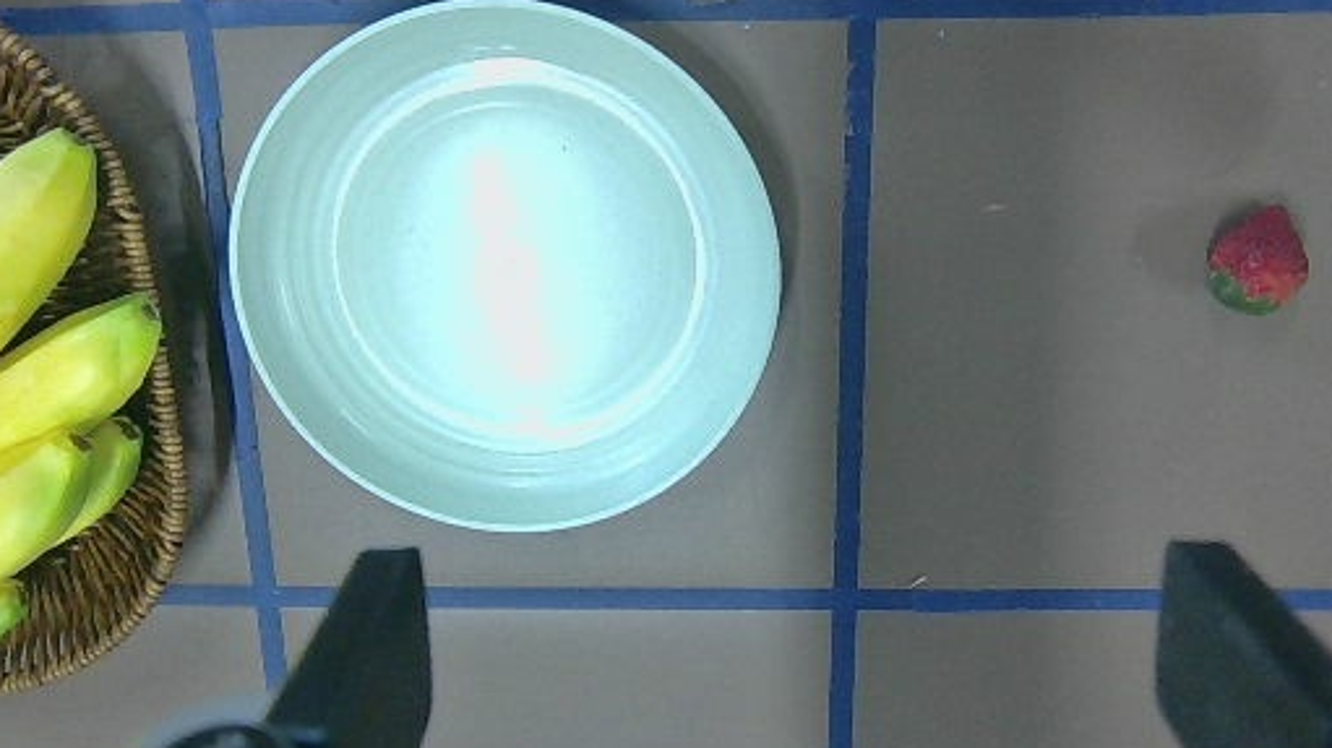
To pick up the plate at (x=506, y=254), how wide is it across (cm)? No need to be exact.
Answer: 19 centimeters.
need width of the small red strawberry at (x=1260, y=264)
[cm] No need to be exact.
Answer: 3 centimeters.
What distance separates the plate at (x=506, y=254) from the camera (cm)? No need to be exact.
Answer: 45 centimeters.
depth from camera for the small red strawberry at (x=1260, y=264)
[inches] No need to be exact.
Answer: 17 inches.
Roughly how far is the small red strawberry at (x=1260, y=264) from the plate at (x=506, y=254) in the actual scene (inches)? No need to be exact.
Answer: 11 inches.
